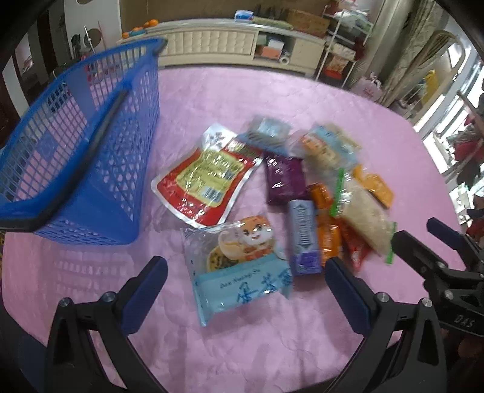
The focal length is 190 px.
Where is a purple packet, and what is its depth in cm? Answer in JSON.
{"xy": [284, 181], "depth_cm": 22.6}
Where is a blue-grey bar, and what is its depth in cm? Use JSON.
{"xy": [304, 239], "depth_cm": 19.2}
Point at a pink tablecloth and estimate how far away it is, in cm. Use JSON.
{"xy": [272, 348], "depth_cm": 14.8}
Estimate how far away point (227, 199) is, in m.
0.211
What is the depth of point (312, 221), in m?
0.202
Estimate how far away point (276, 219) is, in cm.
21.4
